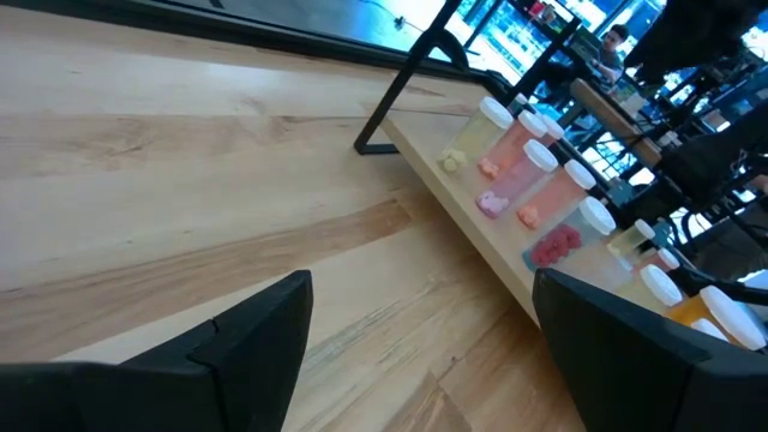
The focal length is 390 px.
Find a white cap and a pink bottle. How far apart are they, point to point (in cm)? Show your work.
White cap: pixel (732, 317), depth ≈ 24.7 cm
Pink bottle: pixel (537, 162), depth ≈ 26.8 cm
Offset in the image plane ≈ 15.6 cm
Depth offset = 26.8 − 24.7 = 2.1 cm
Distance = √(offset in the image plane² + depth offset²) = √(15.6² + 2.1²) = 15.7 cm
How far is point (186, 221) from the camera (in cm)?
20.6
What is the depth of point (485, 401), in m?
0.239
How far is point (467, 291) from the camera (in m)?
0.299
